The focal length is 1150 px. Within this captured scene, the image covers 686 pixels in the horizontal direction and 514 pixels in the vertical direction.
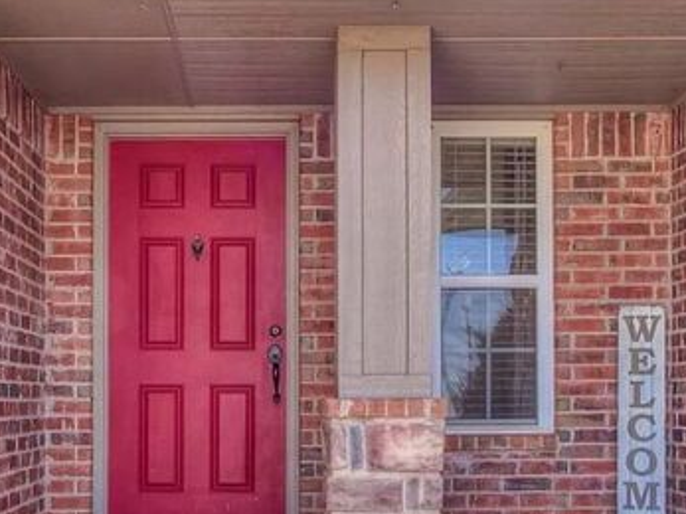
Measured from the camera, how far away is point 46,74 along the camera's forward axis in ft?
16.8

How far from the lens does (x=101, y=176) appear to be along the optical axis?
18.8 ft

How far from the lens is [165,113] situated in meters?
5.72

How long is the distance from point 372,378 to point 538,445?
1.59 metres

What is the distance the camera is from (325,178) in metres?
5.73

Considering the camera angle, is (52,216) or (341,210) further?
(52,216)

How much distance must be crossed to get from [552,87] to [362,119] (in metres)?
1.31

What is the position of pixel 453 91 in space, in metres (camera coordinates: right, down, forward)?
(0.53, -0.79, 5.49)

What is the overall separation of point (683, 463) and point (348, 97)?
244cm

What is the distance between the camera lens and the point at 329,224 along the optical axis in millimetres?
5725

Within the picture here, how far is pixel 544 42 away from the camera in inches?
186

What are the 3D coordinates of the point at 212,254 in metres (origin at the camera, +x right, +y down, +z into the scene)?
(-0.66, -0.02, 5.77)

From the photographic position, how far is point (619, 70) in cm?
513

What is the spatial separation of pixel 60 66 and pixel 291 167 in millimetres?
1298

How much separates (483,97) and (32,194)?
7.30ft

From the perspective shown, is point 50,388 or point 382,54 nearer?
point 382,54

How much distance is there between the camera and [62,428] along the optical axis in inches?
222

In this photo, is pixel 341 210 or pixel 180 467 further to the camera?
pixel 180 467

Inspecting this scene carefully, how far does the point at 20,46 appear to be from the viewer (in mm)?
4713

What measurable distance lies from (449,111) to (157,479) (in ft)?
7.69

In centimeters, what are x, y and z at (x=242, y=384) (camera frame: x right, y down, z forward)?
(-50, 64, 574)
